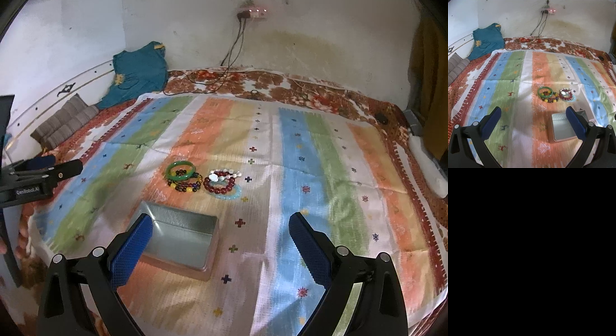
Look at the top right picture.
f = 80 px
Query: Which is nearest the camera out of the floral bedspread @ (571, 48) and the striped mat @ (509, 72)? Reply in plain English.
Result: It's the striped mat.
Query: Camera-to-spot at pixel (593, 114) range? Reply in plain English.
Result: Close to 0.268 m.
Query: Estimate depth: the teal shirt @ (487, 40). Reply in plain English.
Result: 0.700 m.
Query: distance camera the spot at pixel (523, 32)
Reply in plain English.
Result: 0.873 m or so.
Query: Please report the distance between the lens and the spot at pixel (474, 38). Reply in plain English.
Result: Approximately 0.712 m.
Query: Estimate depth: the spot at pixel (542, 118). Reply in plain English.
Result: 0.287 m, roughly.
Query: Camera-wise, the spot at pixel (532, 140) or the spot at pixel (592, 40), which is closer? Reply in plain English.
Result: The closer one is the spot at pixel (532, 140).
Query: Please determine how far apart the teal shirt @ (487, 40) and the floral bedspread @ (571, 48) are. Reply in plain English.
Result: That's roughly 0.995 m.
